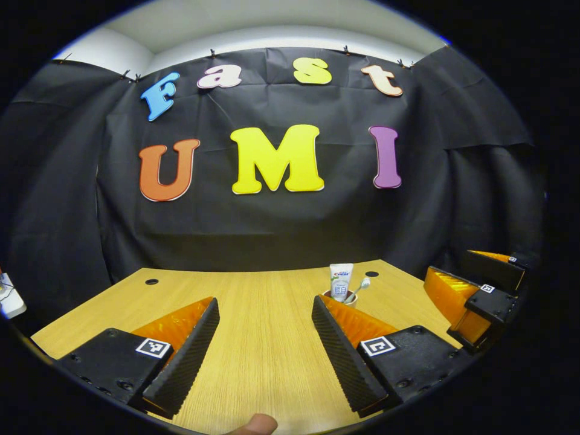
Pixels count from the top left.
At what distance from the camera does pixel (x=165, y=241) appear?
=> 589 mm.
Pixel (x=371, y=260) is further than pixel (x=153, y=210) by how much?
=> 141 mm.
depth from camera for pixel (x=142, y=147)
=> 565 mm.
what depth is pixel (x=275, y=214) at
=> 631 mm.
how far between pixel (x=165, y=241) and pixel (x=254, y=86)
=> 727 mm.
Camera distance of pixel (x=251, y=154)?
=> 588 mm.
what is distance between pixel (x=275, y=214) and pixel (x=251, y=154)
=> 237 mm.
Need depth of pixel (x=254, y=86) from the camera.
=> 544 mm.
